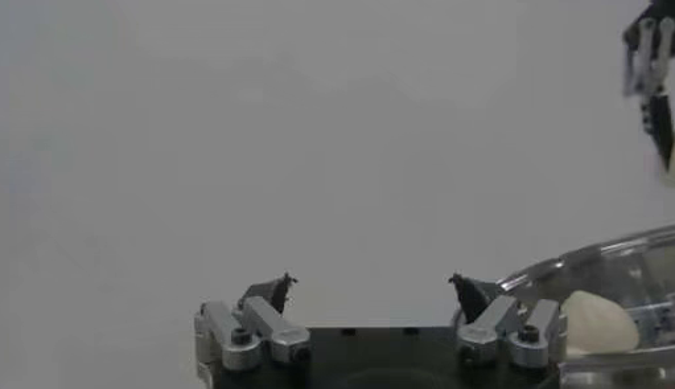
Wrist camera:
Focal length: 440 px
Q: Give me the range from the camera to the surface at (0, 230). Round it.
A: 69 cm
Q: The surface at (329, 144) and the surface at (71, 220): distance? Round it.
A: 42 cm
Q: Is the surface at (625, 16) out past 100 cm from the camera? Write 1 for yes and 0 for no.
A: 0
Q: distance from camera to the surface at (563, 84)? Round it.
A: 65 cm
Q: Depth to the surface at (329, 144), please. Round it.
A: 68 cm
